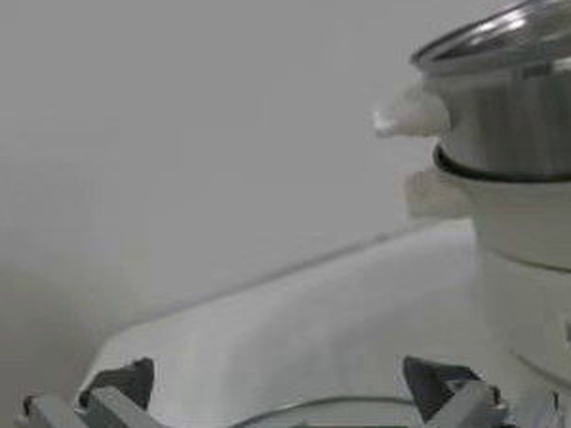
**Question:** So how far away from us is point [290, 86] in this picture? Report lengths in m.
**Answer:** 0.716 m

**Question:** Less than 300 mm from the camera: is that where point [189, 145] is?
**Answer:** no

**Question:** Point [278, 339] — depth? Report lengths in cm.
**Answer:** 60.6 cm

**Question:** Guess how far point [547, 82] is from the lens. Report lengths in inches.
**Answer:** 12.3 in

